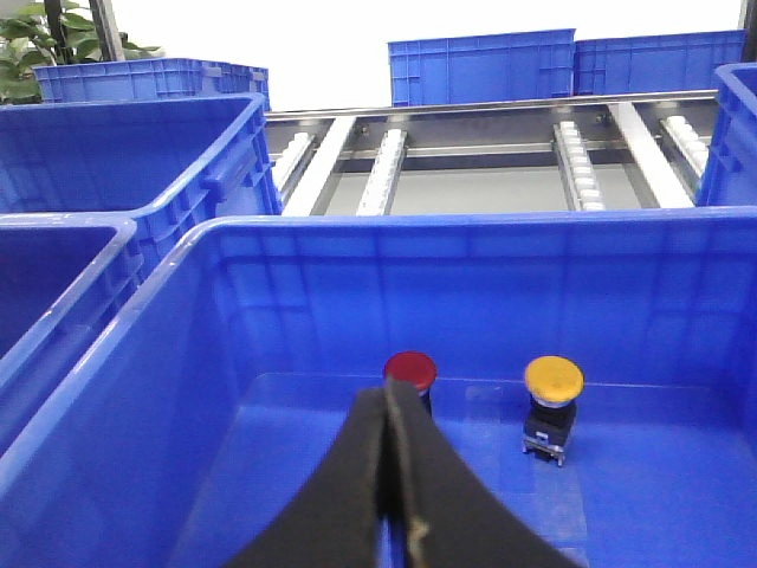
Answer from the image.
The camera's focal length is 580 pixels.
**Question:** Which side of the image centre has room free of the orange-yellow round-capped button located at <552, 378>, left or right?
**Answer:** left

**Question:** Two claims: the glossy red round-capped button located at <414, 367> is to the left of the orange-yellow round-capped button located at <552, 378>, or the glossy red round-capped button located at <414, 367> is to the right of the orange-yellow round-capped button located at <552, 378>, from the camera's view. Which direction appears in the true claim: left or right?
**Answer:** left

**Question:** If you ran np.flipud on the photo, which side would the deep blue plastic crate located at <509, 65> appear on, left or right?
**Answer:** right

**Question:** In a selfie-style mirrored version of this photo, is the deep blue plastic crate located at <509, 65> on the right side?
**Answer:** no

